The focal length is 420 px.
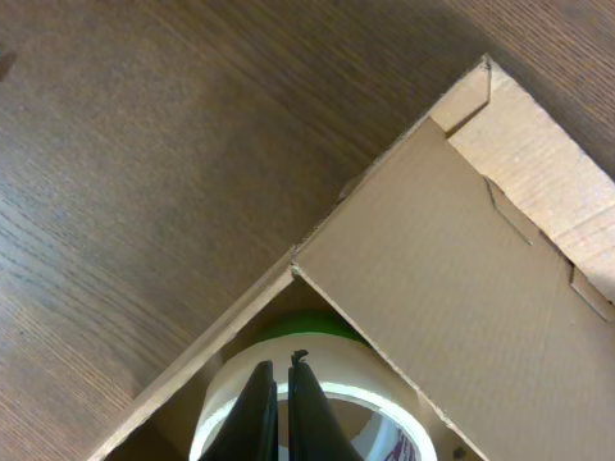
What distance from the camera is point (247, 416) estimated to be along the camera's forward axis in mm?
67

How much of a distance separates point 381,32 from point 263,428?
226 mm

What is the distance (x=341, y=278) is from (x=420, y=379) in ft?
0.136

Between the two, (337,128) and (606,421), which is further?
(337,128)

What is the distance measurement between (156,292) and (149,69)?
12.8 cm

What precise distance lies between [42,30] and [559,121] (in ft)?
0.977

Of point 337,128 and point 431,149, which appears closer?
point 431,149

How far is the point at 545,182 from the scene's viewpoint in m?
0.206

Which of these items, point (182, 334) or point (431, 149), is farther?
point (182, 334)

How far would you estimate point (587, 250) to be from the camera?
21.2 centimetres

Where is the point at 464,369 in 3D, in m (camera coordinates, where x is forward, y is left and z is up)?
(0.149, -0.055, -0.049)

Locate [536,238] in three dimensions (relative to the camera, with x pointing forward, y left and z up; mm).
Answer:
(219, -117, -4)

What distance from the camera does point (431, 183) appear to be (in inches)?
7.70

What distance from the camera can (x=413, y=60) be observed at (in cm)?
23.4

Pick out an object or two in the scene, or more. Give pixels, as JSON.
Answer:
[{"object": "tape roll", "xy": [245, 369]}]

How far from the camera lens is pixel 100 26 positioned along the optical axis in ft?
0.758

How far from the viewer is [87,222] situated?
0.233m

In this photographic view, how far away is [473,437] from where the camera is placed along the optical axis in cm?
13.8
